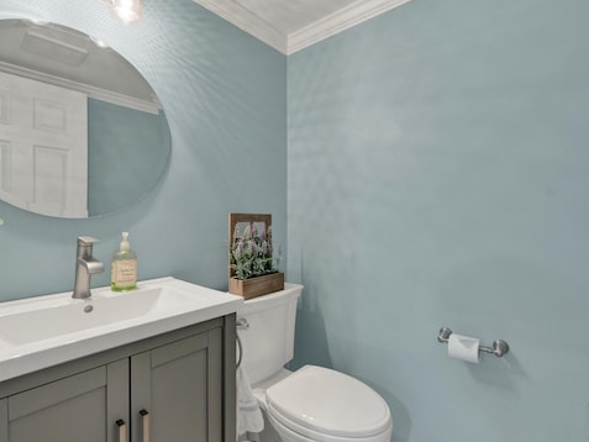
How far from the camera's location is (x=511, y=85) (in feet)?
4.06

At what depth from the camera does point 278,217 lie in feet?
6.65

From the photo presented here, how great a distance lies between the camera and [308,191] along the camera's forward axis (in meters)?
1.96

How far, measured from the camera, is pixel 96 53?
130cm

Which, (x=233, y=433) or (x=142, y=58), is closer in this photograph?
(x=233, y=433)

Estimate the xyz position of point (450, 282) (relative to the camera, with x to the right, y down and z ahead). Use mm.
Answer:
(720, 282, 1394)

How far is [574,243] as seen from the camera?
3.59ft

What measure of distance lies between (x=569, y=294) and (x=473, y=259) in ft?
1.14

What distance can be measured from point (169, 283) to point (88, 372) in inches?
23.7

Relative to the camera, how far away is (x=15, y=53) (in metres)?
1.14

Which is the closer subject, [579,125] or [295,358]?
[579,125]

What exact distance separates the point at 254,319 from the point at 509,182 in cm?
126

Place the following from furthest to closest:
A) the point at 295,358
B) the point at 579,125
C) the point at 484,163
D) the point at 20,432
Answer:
the point at 295,358
the point at 484,163
the point at 579,125
the point at 20,432

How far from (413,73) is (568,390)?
149 cm

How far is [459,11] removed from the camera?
1.38 meters

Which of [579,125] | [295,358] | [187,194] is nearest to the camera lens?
[579,125]

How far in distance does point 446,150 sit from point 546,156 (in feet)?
1.24

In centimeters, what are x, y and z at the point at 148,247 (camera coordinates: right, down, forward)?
(-63, 12, 144)

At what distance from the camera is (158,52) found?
1483mm

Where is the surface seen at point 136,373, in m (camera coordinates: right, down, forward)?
(-0.43, 0.42, 0.88)

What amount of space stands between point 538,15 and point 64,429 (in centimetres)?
202

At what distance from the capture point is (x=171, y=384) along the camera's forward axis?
0.96 metres

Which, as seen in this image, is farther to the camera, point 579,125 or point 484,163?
point 484,163
